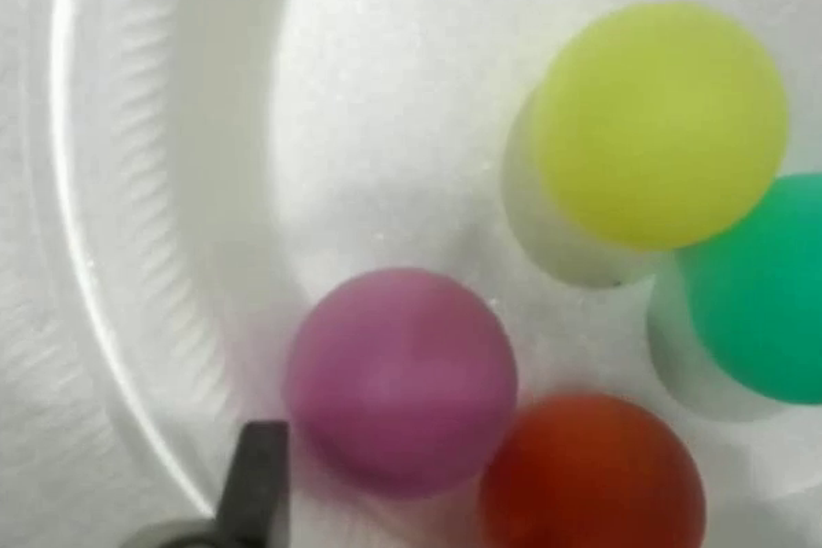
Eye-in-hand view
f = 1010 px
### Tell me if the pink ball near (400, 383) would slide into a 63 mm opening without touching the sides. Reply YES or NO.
YES.

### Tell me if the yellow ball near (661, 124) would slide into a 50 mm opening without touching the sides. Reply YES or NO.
YES.

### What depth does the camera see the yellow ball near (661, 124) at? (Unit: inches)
About 6.0 in.

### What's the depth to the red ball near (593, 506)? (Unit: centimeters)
About 16.4 cm.

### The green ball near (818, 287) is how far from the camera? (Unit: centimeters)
About 15.9 cm.

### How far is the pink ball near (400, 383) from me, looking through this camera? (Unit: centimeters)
About 15.5 cm.

